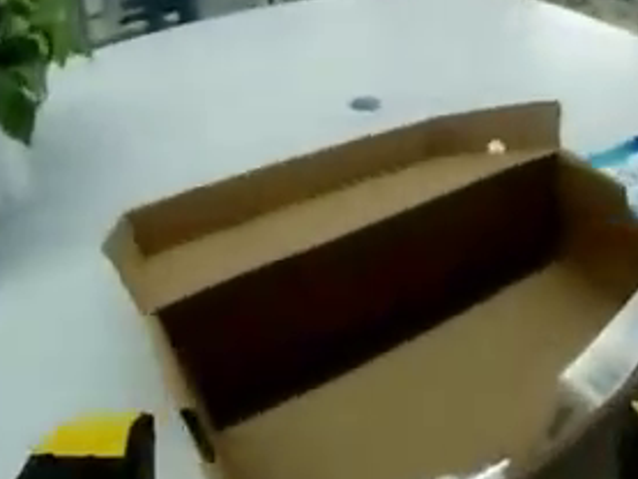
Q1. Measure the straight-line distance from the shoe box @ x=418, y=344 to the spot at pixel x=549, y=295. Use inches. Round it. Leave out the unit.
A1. 4

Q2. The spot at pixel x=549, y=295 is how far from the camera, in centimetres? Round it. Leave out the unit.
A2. 32

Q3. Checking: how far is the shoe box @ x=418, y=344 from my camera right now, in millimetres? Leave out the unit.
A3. 306

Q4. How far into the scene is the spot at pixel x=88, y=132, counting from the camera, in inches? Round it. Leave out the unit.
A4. 24

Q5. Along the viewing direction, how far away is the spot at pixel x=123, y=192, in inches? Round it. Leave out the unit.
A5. 19

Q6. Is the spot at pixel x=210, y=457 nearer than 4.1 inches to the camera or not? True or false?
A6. false

